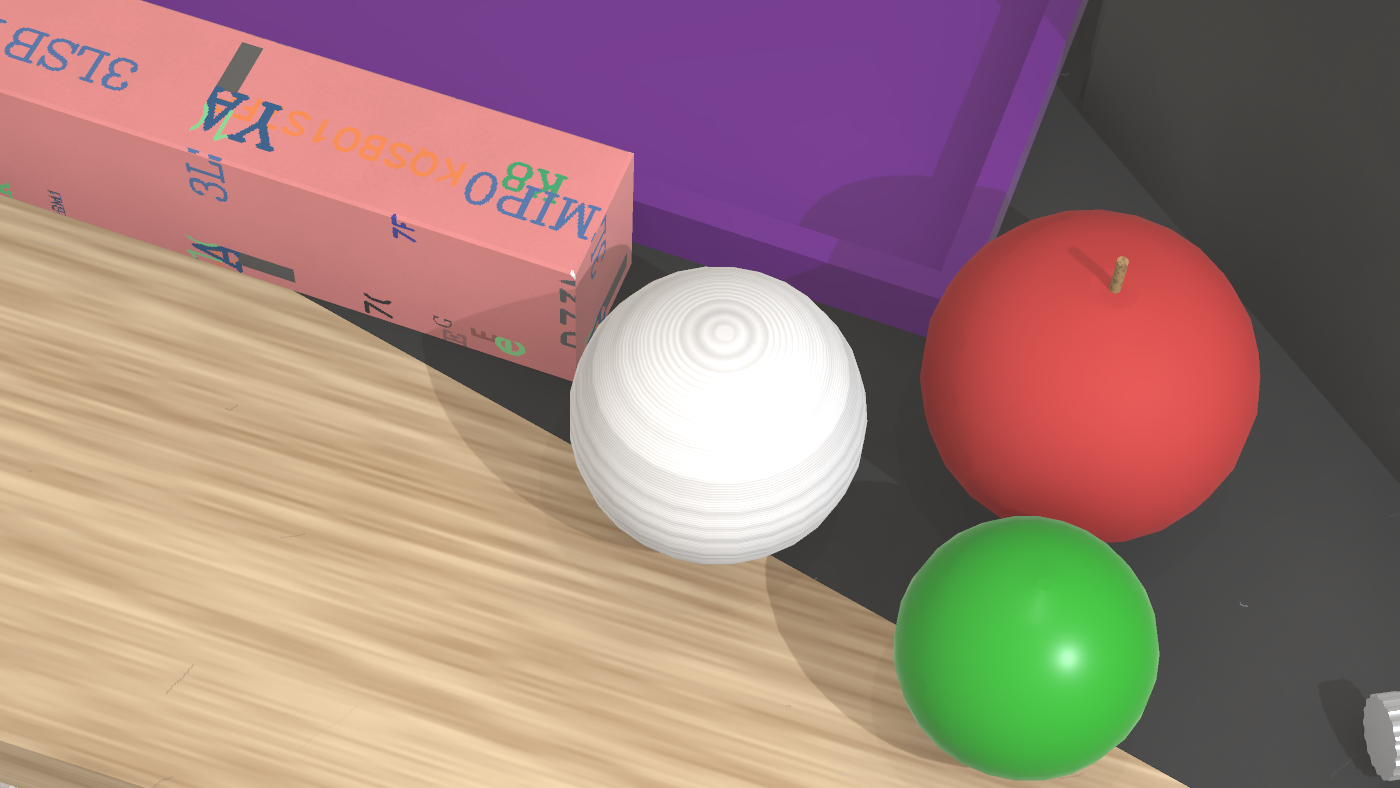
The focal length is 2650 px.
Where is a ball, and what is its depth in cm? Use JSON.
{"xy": [717, 415], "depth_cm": 55.9}
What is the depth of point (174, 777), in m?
0.577
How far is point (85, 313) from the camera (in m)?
0.642
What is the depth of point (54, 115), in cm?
62.0
